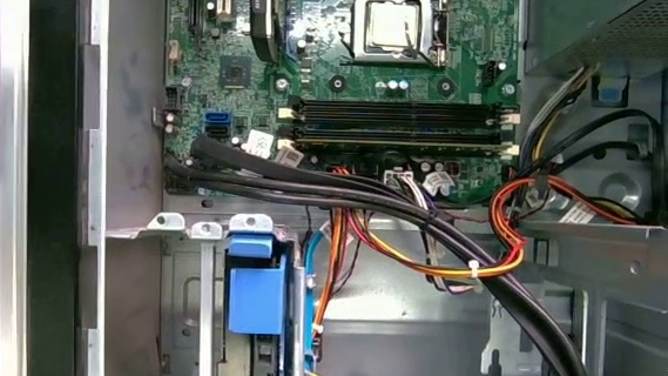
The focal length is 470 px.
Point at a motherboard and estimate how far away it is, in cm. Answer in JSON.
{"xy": [361, 55], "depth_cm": 31.6}
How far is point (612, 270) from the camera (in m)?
0.219
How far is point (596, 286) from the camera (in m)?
0.229
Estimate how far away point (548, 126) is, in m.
0.312
